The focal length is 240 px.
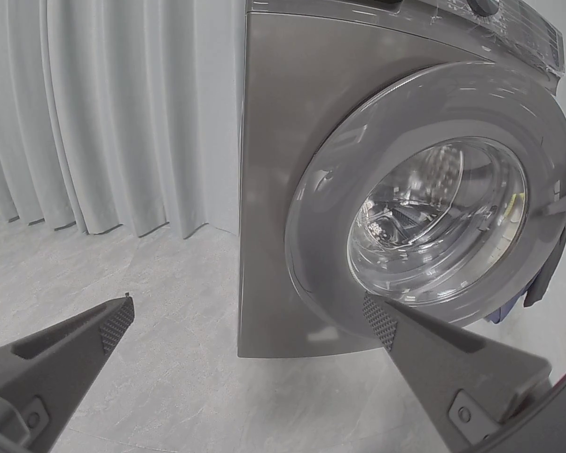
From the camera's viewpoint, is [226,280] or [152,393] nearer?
[152,393]

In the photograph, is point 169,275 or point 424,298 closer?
point 424,298

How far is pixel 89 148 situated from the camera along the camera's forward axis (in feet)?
2.22

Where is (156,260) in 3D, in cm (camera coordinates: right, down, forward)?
(-45.7, 13.9, 83.5)

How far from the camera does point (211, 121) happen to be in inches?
28.47

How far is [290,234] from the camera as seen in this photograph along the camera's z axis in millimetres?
323

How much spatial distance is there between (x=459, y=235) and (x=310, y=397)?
0.49 m

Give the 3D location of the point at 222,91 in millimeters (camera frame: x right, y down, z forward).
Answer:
(-180, -411, 655)

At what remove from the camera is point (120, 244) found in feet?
2.82

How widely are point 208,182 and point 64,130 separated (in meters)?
0.56

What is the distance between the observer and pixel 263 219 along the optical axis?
0.34 m

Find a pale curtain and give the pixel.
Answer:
(28,52)

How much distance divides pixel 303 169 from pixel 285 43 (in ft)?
0.49

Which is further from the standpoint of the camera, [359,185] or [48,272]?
[48,272]

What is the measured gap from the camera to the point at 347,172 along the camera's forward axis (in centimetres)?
28.2

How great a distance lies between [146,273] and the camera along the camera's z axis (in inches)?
30.69

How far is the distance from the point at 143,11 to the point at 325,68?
0.71 m

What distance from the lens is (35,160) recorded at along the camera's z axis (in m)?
0.62
